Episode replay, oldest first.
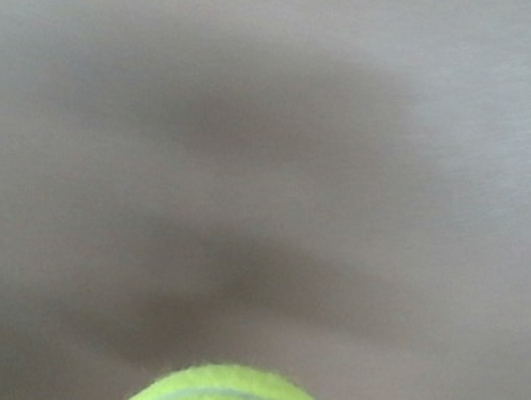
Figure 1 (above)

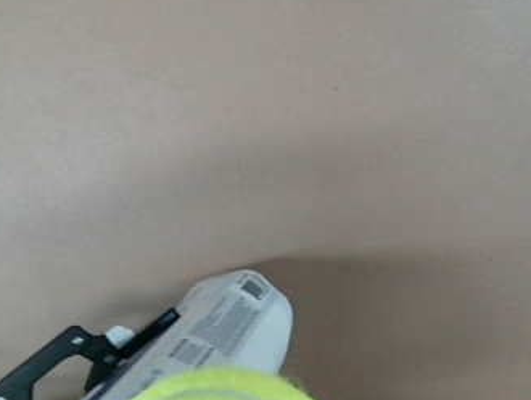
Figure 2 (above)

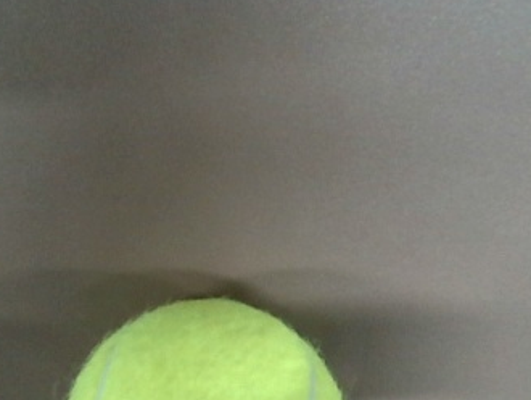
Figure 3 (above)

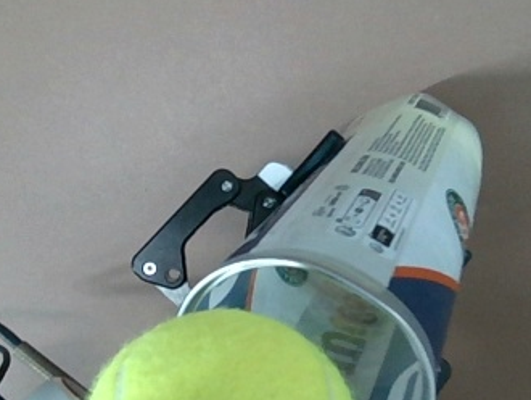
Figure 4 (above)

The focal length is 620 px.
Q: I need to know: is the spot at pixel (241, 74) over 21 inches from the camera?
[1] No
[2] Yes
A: [1]
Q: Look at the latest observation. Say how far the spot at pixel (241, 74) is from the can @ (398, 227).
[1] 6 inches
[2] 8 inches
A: [2]
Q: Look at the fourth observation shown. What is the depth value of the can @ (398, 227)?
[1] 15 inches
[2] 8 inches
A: [2]
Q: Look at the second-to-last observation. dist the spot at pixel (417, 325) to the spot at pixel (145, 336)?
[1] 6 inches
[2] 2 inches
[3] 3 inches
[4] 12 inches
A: [3]
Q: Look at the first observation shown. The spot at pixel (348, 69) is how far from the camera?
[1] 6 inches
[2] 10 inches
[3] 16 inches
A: [2]
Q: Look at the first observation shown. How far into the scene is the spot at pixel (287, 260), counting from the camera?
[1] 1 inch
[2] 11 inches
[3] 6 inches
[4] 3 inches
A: [2]
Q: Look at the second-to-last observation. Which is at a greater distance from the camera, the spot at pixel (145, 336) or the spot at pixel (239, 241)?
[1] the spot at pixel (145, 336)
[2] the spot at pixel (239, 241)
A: [2]
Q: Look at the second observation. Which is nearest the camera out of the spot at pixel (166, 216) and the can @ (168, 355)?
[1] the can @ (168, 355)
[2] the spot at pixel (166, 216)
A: [1]
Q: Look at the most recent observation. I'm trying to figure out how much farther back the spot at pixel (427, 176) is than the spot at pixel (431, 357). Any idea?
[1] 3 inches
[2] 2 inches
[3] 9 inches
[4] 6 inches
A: [2]
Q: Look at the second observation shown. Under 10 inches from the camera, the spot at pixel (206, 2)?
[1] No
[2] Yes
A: [1]
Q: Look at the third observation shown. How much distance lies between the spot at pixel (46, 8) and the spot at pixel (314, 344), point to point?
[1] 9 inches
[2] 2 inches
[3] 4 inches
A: [3]
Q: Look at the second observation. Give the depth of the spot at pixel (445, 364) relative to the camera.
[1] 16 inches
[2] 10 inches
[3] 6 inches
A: [1]
